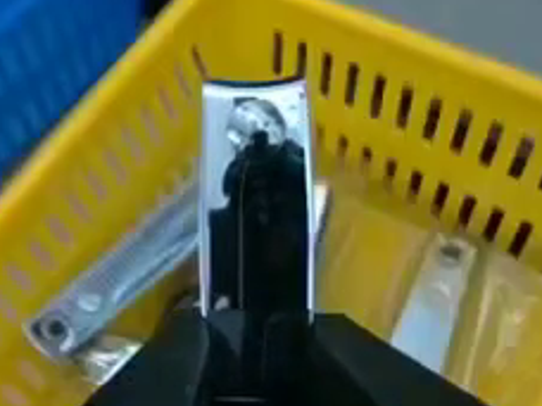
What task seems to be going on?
A shiny nail clipper seems to be getting picked up from or put into a basket.
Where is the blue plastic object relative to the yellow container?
The blue plastic object is next to the yellow container, on its left side.
Who's farther from the camera here, the spot at pixel (5, 276) or the spot at pixel (29, 1)? Return JSON.
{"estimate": "spot at pixel (29, 1)"}
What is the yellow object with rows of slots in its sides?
A plastic basket
Need the farther of the spot at pixel (521, 77) and the silvery clipper seen at (250, 193) from the camera. Return JSON.
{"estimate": "spot at pixel (521, 77)"}
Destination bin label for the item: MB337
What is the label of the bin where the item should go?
MB337
So is the spot at pixel (521, 354) further from the camera than 0.36 m, would you say? Return JSON.
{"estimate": false}
Say the depth of the spot at pixel (400, 155). Measure in m. Return JSON.
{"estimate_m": 0.197}
